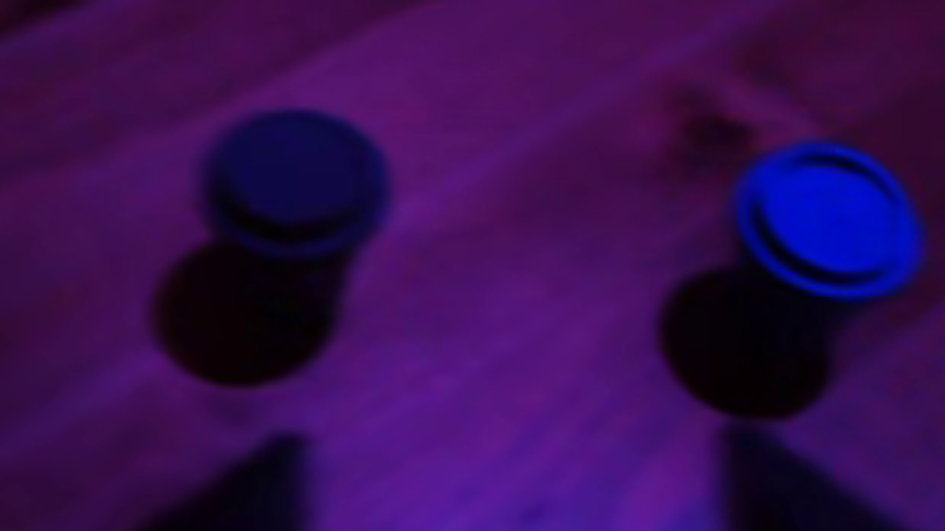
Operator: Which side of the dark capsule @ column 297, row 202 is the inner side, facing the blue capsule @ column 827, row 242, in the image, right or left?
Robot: Right.
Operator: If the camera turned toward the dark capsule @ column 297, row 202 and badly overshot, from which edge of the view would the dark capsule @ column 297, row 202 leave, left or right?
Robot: Right.
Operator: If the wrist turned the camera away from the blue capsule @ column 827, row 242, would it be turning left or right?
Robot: Left.
